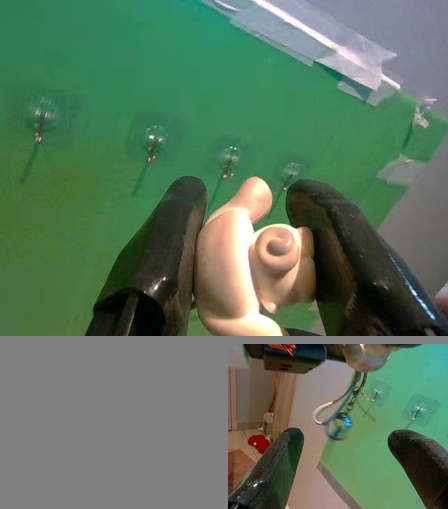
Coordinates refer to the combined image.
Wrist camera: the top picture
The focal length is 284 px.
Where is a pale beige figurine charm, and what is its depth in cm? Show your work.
Position in the image: (248, 266)
Edges: (196, 256), (312, 256)
Span in the image = 312 - 196 = 116 px
Actual span ≈ 3.0 cm
Depth = focal length · actual span / span in the image = 284 · 3.0 / 116 = 7.3 cm
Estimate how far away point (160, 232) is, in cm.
6.4
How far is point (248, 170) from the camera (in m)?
0.349
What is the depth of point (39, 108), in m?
0.251
